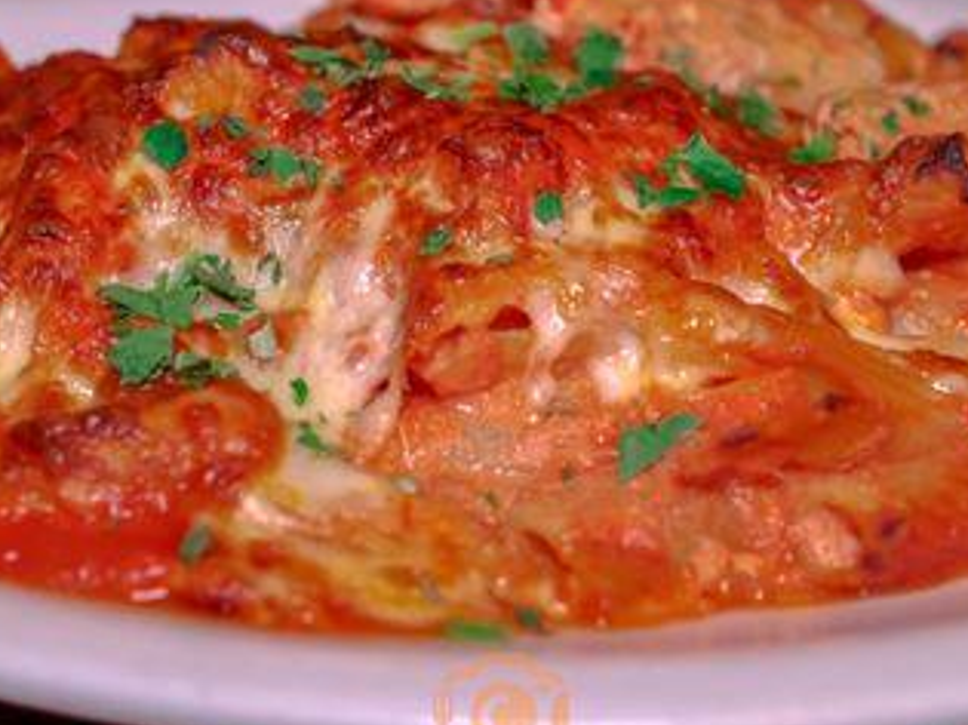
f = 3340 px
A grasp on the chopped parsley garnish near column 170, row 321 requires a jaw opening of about 2 centimeters.
